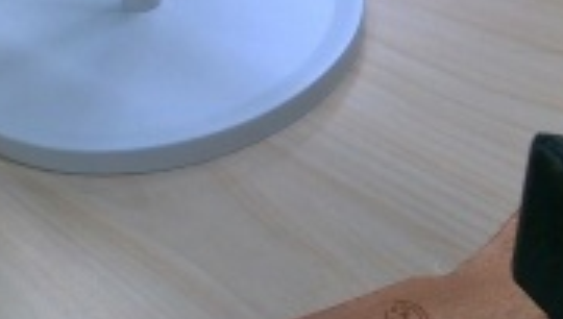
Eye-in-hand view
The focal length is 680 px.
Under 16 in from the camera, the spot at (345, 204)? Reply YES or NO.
YES

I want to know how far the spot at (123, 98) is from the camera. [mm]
271 mm

